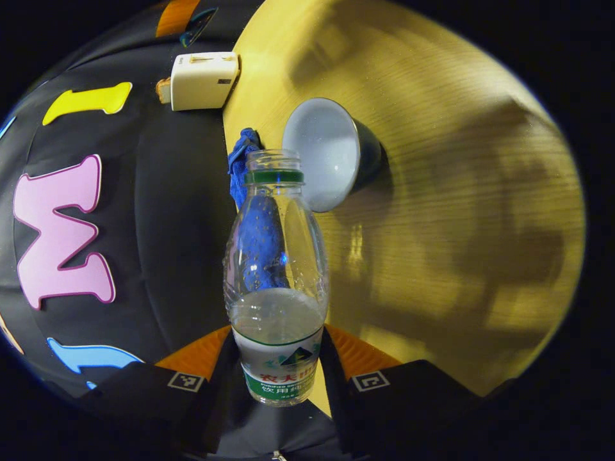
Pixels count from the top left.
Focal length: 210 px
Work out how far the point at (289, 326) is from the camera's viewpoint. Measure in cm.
approximately 9.0 cm
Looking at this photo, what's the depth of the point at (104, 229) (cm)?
approximately 23.6 cm
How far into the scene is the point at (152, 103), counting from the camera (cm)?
approximately 28.8 cm
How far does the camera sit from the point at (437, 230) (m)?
approximately 0.108 m
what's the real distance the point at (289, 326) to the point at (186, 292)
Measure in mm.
approximately 350 mm
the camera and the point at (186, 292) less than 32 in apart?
yes
